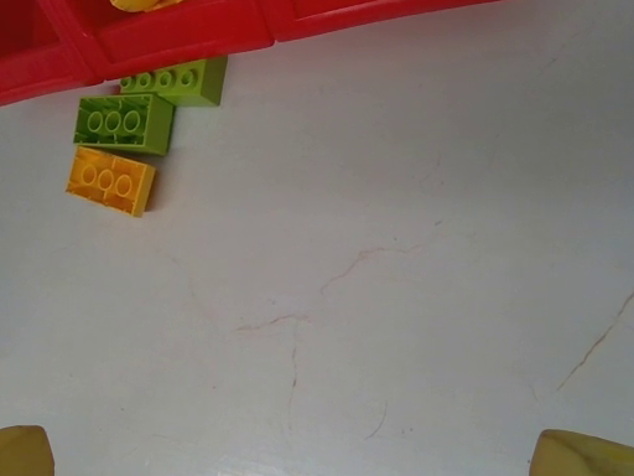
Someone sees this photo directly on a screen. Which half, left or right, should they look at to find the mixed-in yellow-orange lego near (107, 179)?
Left
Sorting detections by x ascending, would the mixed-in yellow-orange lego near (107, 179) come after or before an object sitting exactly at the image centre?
Before
